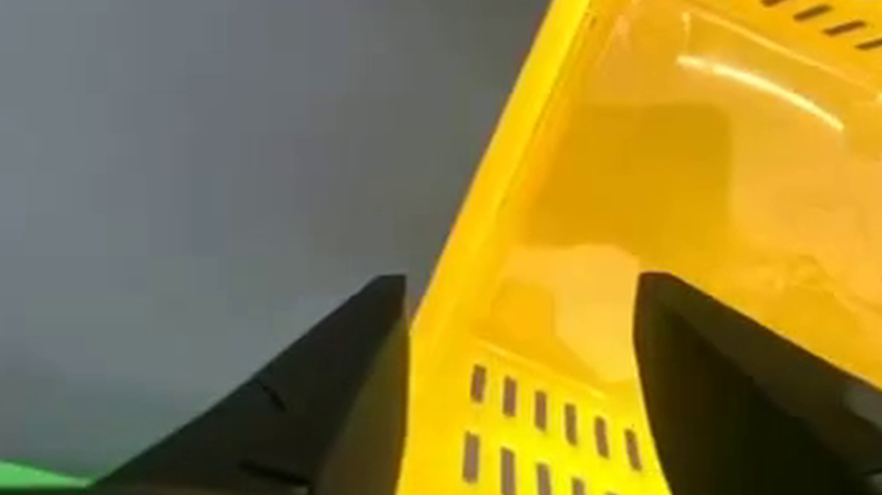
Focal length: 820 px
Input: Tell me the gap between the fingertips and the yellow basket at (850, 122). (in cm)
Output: 9.9
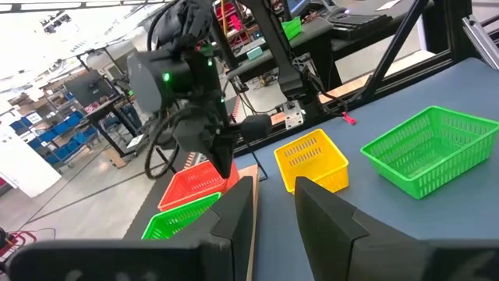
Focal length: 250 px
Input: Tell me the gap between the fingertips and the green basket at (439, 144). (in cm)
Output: 44.9
